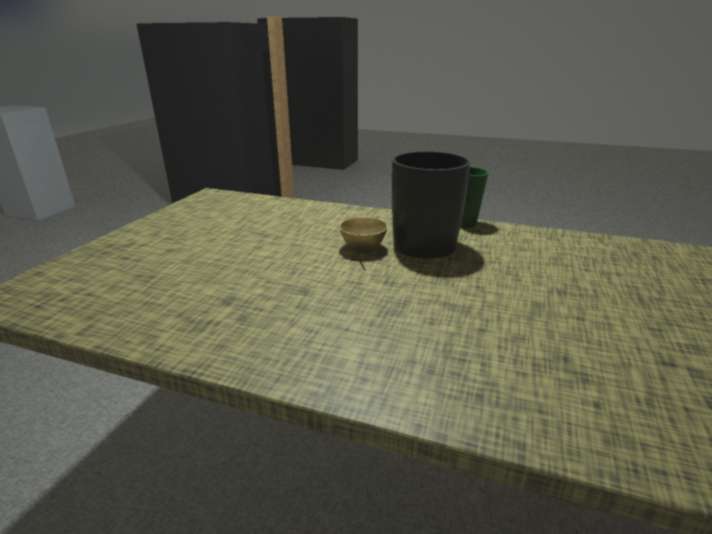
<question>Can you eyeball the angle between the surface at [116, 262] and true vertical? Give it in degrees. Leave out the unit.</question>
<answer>90</answer>
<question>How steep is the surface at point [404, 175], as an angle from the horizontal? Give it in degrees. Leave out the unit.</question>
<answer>90</answer>
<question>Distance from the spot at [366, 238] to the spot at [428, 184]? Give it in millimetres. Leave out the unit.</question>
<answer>137</answer>
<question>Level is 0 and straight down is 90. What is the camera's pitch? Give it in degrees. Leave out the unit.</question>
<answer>27</answer>
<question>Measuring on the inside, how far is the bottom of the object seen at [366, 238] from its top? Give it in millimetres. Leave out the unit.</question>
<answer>39</answer>
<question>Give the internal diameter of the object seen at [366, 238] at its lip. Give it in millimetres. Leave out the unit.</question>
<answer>83</answer>
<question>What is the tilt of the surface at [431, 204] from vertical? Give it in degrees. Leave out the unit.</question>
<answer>2</answer>
